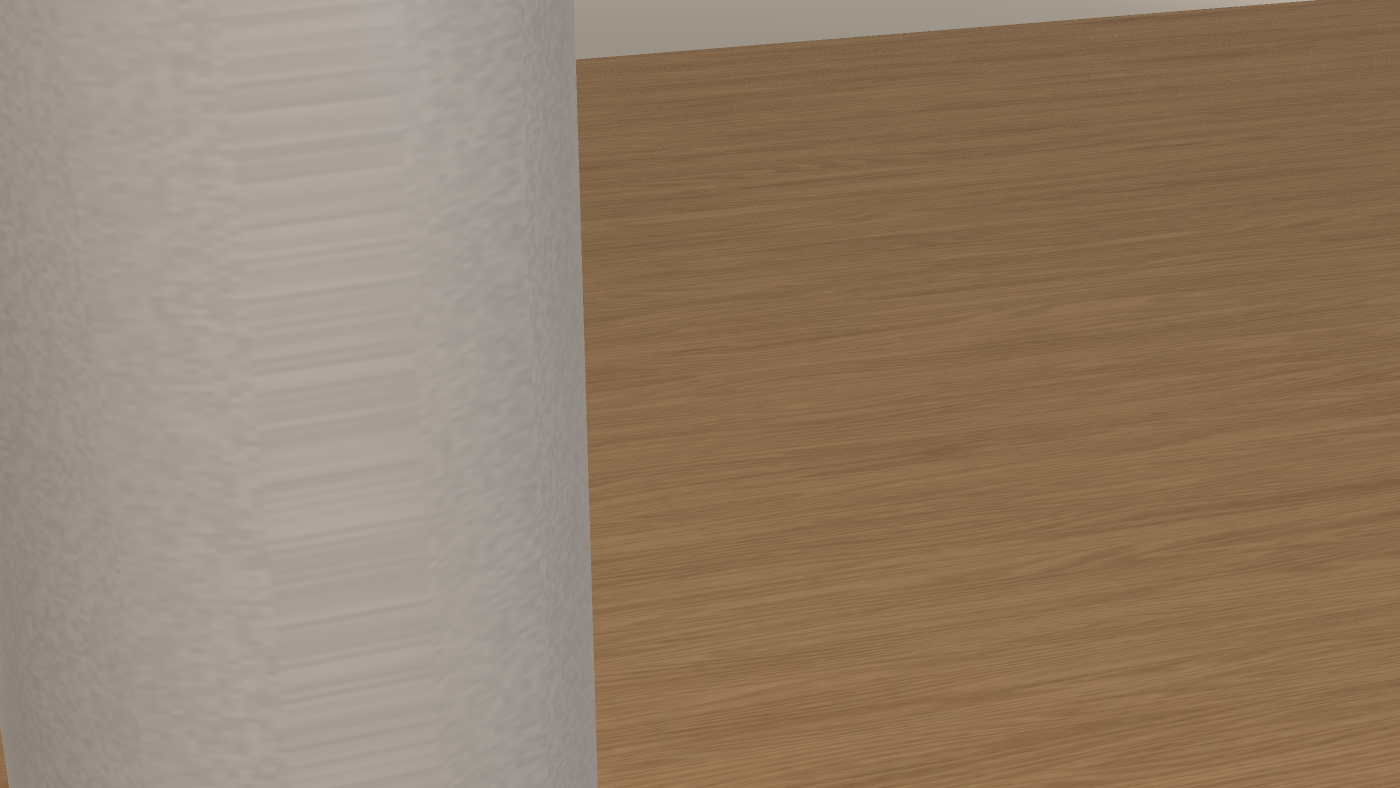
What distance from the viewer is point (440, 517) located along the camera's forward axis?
29.5cm

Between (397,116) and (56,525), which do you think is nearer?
(397,116)

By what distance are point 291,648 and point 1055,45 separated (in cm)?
495.0

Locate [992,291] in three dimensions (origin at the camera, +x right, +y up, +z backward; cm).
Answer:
(43.9, 15.4, -373.6)

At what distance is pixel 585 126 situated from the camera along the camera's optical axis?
4558 millimetres

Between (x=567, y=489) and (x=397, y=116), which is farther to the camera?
(x=567, y=489)

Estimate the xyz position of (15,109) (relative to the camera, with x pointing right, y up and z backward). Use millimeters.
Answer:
(-75, 31, -272)

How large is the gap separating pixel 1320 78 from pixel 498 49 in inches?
189.13

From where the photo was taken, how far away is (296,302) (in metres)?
0.277

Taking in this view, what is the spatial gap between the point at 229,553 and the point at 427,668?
1.14 inches

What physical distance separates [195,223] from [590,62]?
4.762 m

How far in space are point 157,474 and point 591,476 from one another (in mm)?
2819

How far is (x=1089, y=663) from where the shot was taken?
2651 mm

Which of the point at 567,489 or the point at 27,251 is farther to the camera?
the point at 567,489

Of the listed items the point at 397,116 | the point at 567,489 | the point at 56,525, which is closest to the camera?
the point at 397,116

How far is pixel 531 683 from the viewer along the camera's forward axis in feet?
1.033

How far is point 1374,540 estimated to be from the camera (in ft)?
9.629

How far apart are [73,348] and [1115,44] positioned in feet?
16.374

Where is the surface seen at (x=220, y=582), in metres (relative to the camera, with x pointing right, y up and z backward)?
(-0.056, -0.022, -0.290)

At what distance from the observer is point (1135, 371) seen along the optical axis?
3.435 m

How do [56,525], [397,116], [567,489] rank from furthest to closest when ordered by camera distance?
1. [567,489]
2. [56,525]
3. [397,116]

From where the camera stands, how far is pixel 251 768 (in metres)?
0.300

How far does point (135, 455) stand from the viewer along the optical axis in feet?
0.931
